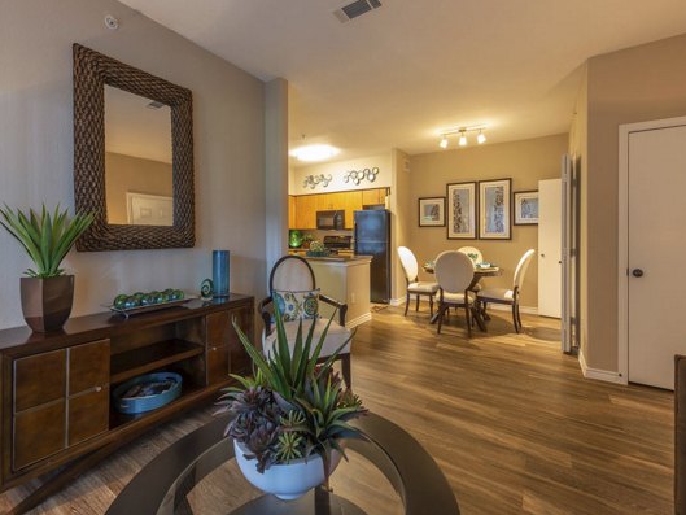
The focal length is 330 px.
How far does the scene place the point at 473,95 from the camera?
11.0 feet

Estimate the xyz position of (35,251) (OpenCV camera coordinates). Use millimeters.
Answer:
(-1453, -32, 1556)

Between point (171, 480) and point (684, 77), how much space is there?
12.5 feet

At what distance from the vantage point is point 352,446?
1.12 meters

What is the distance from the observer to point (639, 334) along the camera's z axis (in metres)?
2.55

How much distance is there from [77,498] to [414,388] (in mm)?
2082

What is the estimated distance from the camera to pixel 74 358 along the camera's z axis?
156 cm

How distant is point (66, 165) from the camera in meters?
1.84

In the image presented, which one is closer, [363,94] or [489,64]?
[489,64]

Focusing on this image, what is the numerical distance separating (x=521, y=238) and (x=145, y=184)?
4.89 m

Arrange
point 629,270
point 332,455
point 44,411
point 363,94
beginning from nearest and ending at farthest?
point 332,455, point 44,411, point 629,270, point 363,94

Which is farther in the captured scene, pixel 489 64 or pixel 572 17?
pixel 489 64

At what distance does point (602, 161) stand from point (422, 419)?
2471 millimetres

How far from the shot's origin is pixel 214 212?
268 centimetres

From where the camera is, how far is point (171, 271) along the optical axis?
7.82ft

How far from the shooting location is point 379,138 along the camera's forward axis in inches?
191

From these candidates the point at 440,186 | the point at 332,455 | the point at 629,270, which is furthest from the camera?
the point at 440,186

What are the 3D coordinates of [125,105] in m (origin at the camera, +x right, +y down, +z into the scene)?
(-1.38, -0.97, 2.08)

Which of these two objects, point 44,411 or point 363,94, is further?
point 363,94

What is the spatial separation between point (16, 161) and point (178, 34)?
1.41 metres

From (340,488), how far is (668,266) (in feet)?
9.43

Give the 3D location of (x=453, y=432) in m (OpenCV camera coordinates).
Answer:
(0.67, 1.06, 2.00)

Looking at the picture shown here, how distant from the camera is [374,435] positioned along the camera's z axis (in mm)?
1109
